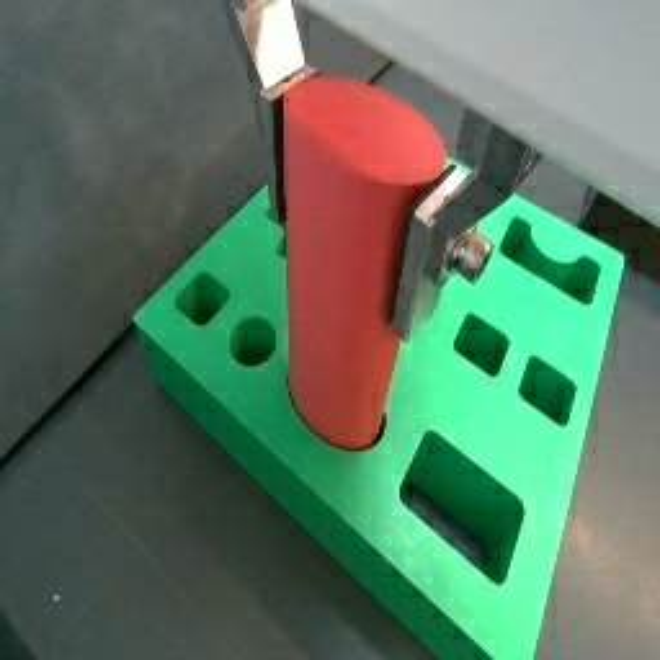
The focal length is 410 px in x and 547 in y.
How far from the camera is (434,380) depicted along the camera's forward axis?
23.0cm

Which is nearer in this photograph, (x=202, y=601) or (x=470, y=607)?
(x=470, y=607)

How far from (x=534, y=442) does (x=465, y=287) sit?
0.085 m

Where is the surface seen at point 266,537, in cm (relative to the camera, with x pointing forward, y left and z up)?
(23.3, 3.2, -8.9)

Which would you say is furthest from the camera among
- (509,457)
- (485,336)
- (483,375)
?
(485,336)

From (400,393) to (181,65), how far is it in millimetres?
263

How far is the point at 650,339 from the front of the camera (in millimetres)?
317

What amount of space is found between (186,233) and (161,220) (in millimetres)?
22

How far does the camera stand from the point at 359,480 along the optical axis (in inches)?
7.87

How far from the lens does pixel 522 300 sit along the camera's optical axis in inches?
10.32

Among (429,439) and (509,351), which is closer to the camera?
(429,439)

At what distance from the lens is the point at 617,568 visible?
0.764ft

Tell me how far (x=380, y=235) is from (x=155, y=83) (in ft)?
0.874

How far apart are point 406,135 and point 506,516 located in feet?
0.548

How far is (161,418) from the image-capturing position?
26.5 centimetres

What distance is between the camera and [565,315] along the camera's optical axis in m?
0.258

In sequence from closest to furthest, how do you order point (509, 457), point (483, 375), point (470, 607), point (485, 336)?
point (470, 607), point (509, 457), point (483, 375), point (485, 336)

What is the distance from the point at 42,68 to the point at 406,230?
0.270 m

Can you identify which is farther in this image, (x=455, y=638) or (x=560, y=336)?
(x=560, y=336)

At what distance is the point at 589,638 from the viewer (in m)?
0.215

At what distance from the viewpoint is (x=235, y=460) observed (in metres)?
0.254

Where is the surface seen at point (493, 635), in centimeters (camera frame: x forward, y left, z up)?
(17.1, -7.3, -9.7)

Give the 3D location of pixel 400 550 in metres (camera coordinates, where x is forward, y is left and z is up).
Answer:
(0.185, -0.036, -0.075)
